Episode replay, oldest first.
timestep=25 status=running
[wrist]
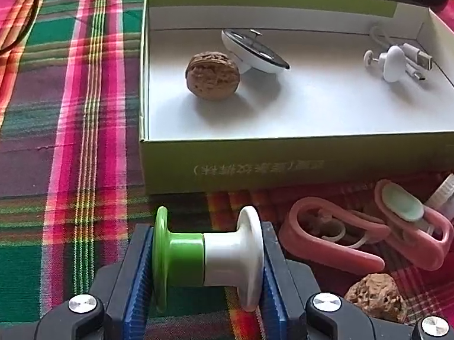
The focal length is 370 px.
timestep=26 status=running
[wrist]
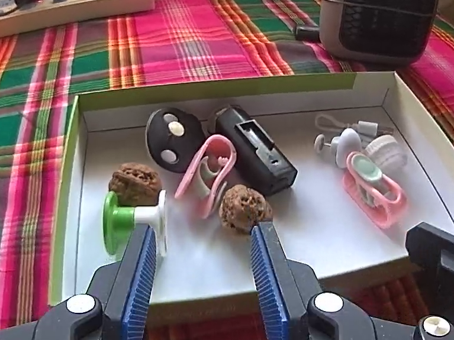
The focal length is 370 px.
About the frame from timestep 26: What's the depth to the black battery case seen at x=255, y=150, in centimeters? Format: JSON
{"value_cm": 21.4}
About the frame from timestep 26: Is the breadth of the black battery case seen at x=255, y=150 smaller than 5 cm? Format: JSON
{"value": true}
